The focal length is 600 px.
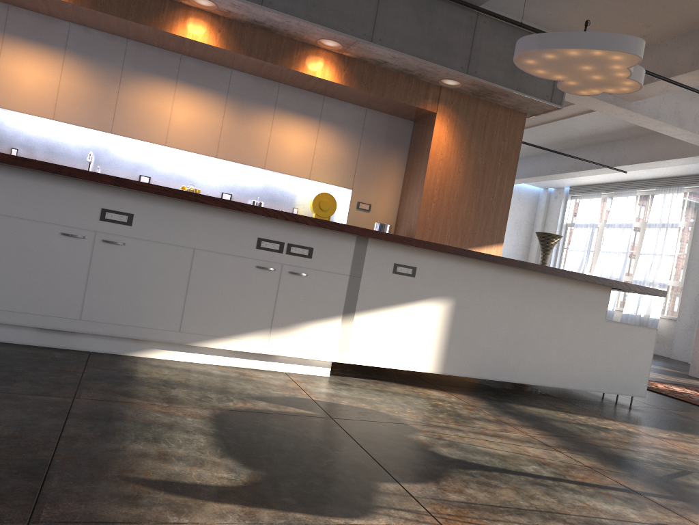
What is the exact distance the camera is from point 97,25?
542cm

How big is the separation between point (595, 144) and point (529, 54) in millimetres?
7859

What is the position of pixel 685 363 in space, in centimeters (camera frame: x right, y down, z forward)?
(622, 175, 1212)

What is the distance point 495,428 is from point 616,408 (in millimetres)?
1893

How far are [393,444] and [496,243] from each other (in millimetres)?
4367

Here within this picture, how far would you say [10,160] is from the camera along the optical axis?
117 inches

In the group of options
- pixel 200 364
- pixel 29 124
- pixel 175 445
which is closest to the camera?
pixel 175 445

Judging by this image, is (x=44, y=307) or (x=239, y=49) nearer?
(x=44, y=307)

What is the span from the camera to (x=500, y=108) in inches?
257

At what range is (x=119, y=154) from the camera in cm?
590

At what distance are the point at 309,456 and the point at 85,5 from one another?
4.57 m

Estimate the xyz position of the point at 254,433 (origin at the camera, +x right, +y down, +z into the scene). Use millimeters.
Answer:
(-479, 622, 2395)

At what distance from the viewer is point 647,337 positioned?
15.6 feet

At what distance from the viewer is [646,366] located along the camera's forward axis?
188 inches

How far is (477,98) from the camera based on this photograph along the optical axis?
641 cm

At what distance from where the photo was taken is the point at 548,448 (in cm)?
300

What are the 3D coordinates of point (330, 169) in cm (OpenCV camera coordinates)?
(-48, -113, 645)

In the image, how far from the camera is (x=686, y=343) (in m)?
12.6

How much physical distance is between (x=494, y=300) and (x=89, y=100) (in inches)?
162

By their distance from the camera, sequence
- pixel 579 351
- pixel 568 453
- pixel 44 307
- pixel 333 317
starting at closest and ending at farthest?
1. pixel 568 453
2. pixel 44 307
3. pixel 333 317
4. pixel 579 351

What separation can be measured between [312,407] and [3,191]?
1921mm

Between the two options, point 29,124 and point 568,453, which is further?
point 29,124
